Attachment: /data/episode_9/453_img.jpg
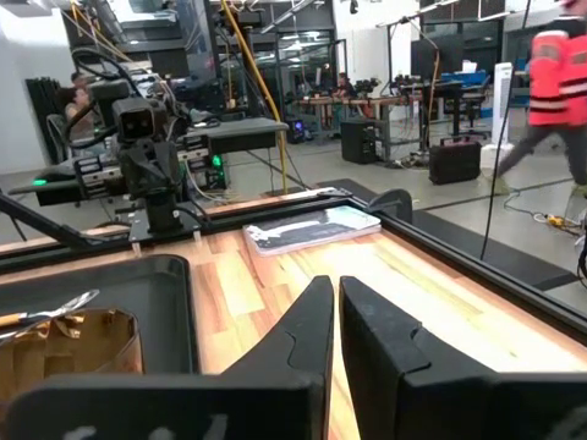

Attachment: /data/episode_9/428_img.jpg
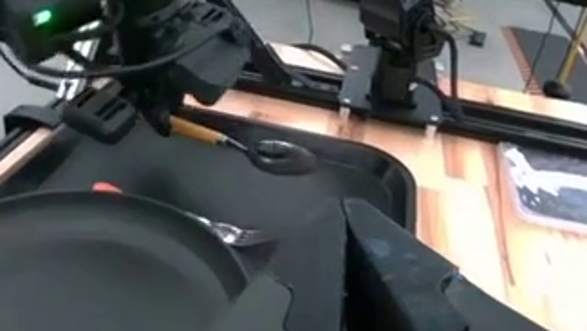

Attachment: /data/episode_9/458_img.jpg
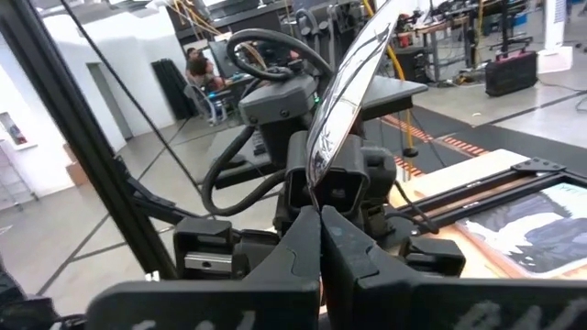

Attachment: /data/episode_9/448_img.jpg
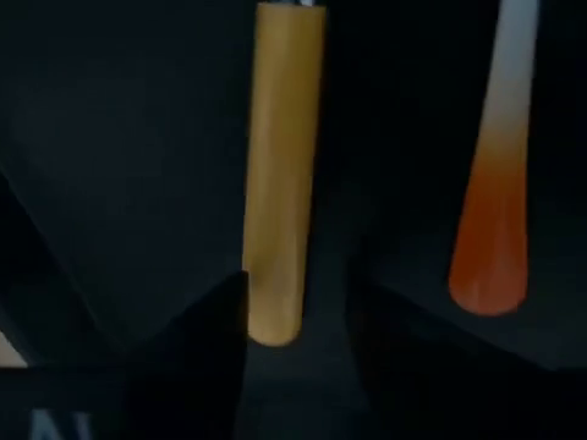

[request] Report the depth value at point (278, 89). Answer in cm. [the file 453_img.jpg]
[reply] 530
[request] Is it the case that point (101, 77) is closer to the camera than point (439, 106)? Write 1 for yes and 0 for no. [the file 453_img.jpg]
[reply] 1
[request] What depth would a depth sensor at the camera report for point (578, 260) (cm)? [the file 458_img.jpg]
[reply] 39
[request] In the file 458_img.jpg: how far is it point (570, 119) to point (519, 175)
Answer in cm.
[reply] 268
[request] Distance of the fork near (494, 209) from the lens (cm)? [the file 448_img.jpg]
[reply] 10
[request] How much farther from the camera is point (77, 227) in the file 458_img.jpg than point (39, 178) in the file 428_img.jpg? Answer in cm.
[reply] 267
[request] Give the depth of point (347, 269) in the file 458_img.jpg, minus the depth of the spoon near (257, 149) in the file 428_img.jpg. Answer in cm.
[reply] -54
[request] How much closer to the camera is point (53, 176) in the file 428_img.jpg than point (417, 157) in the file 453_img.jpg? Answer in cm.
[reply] 413
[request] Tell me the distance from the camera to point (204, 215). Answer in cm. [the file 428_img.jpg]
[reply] 52
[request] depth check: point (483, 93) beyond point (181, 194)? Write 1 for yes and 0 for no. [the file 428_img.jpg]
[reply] 1
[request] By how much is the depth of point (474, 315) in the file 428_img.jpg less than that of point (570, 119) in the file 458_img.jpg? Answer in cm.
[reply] 238
